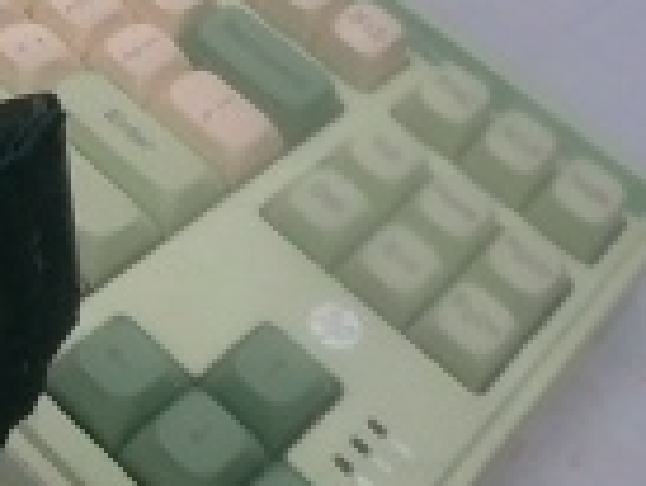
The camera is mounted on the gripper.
Question: I need the actual distance from point column 304, row 483 to point column 488, row 73, not the on-screen one.
A. 19 centimeters
B. 45 centimeters
C. 29 centimeters
D. 13 centimeters
Answer: D

Question: distance camera point column 304, row 483
A. 18 centimeters
B. 29 centimeters
Answer: A

Question: What's the distance from my viewpoint to point column 308, row 327?
A. 20 centimeters
B. 64 centimeters
C. 36 centimeters
Answer: A

